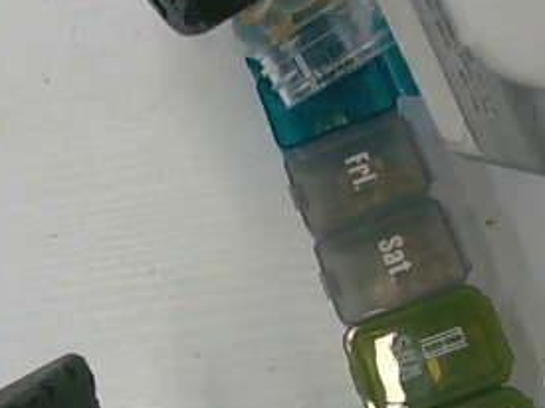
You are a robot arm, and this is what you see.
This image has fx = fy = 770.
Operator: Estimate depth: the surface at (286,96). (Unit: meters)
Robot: 0.223 meters
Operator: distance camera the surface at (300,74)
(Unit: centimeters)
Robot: 21.9 centimeters
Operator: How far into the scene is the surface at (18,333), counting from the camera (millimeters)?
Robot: 253 millimeters
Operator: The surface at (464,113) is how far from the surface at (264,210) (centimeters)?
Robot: 15.5 centimeters
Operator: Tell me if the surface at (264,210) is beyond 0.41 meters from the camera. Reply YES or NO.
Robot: NO
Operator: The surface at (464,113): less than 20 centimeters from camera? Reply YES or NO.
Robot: YES
